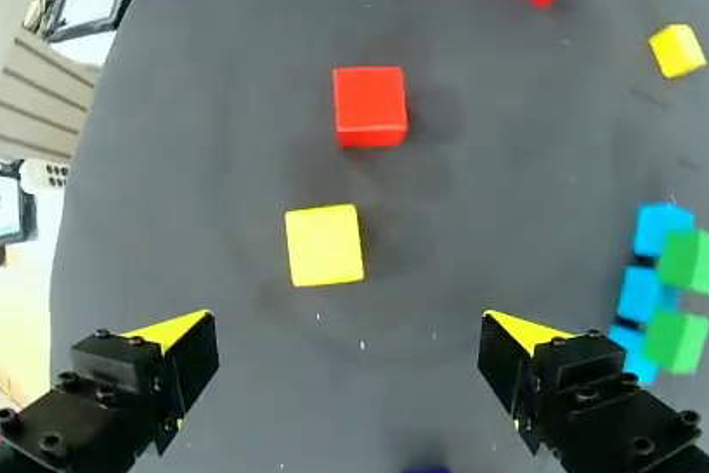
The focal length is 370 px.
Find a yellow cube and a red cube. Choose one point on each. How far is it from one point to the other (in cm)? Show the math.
Yellow cube: at (325, 243), depth ≈ 14.6 cm
Red cube: at (371, 110), depth ≈ 15.4 cm
Offset across the image ≈ 5.9 cm
Depth offset = 15.4 - 14.6 = 0.8 cm
Total distance = √(offset across the image² + depth offset²) = √(5.9² + 0.8²) = 6.0 cm
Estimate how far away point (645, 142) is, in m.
0.188
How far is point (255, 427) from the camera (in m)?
0.166
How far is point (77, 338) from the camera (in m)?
0.167
